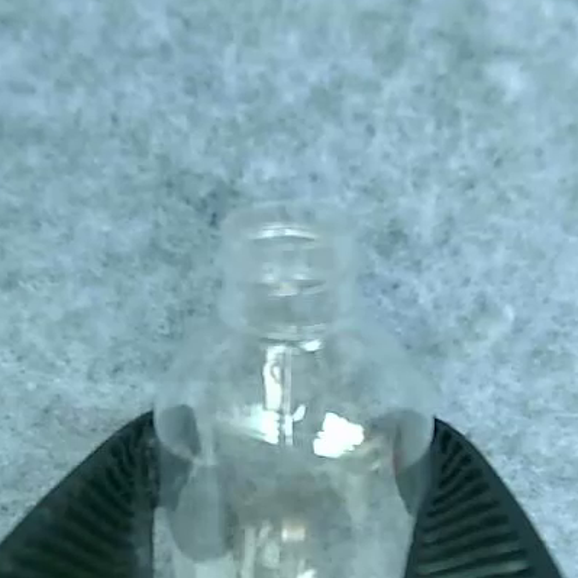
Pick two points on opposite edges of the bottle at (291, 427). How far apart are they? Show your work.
Physical span ≈ 4.9 cm
Opposite edges: (155, 427), (432, 427)
Apparent span = 432 − 155 = 277 px
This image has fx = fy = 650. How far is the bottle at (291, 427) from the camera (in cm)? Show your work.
Depth = focal length × physical span / apparent span = 650 × 4.9 / 277 = 11.5 cm
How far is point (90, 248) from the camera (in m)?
0.111
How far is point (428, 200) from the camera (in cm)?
10.3
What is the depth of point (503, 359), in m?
0.115
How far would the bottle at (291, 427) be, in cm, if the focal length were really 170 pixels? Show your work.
Depth = focal length × physical span / apparent span = 170 × 4.9 / 277 = 3.0 cm
